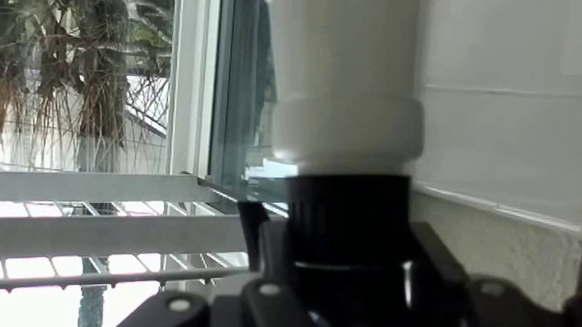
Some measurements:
Give me the depth of the point at 347,67. Reply in plain English.
About 14.1 cm.
Distance, the point at 467,71 to the point at 472,305? Reply in plain English.
21.4 cm
farther from camera: the point at 472,305 or the point at 370,52? Reply in plain English.
It's the point at 370,52.
Estimate the real-world distance between the point at 370,52 and the point at 398,95. Reply in plain English.
1.2 cm
whether the point at 310,127 is farther from the viewer than the point at 467,71
Return a boolean.
False
